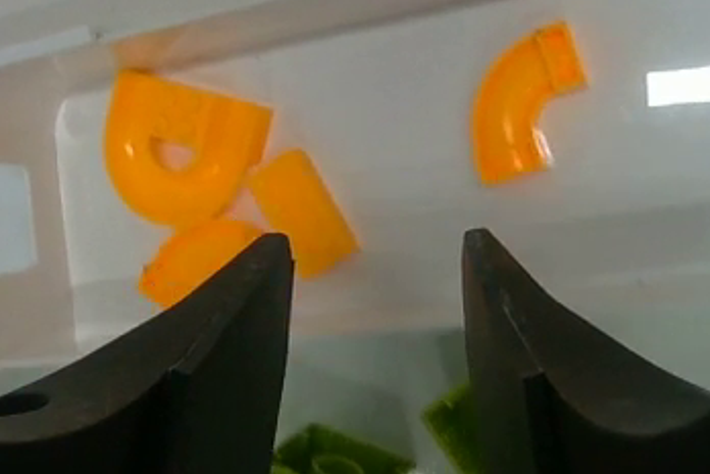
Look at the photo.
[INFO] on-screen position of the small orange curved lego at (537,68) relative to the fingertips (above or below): above
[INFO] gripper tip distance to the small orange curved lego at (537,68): 7.1cm
